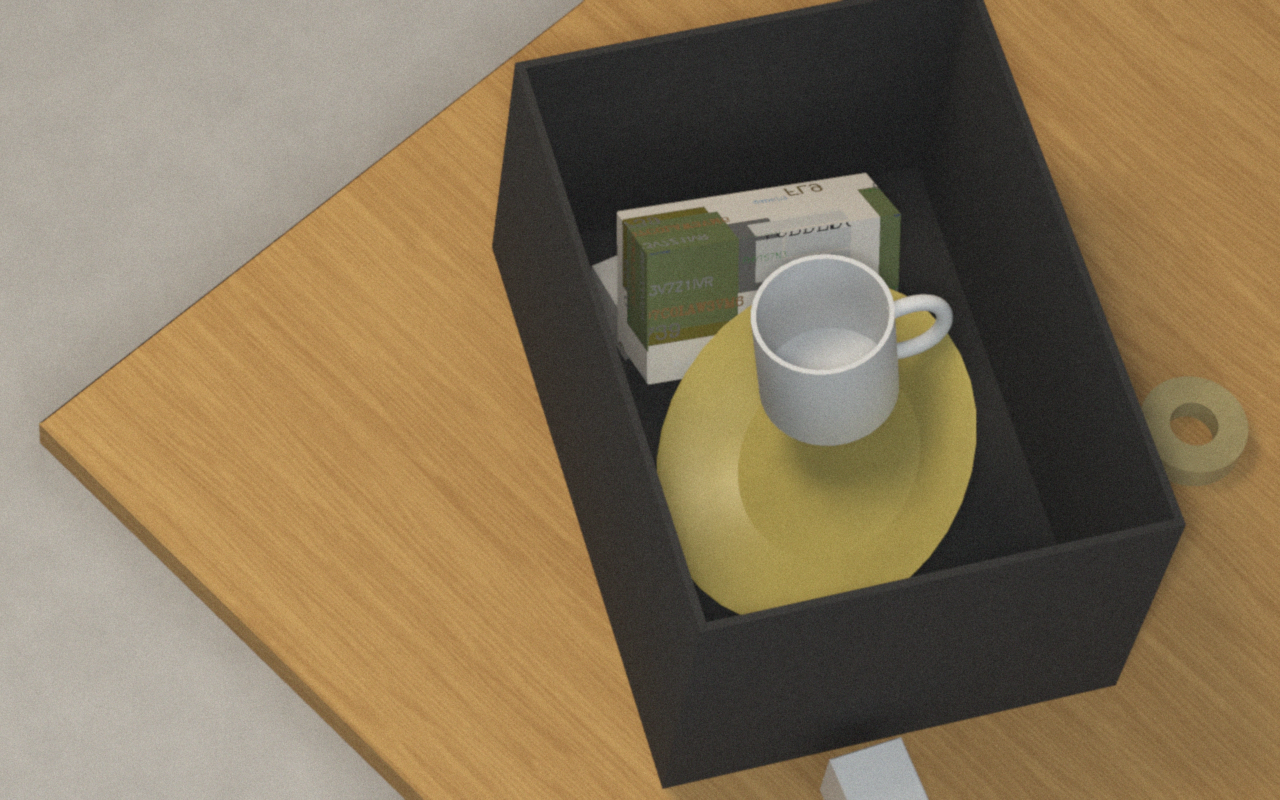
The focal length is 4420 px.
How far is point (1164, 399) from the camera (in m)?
2.873
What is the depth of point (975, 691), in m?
2.732
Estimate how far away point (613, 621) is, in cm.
276.6
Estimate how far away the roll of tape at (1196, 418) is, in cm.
304.1
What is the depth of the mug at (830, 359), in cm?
272.4
